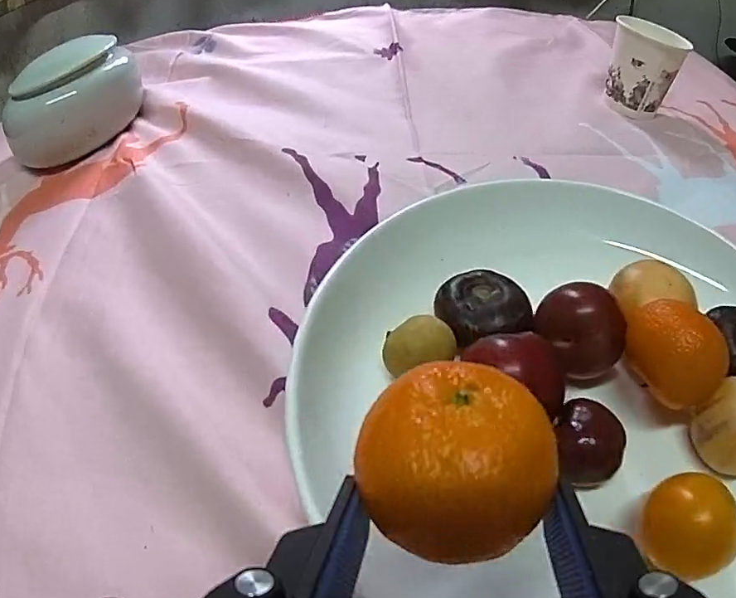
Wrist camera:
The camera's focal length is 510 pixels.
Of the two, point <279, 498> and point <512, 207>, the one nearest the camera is point <279, 498>.
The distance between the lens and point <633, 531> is 6.2 inches.
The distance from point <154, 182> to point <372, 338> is 8.3 inches.
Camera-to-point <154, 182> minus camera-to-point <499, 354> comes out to 6.0 inches.
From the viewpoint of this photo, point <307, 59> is 18.2 inches away.
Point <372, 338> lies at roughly 8.4 inches from the camera.
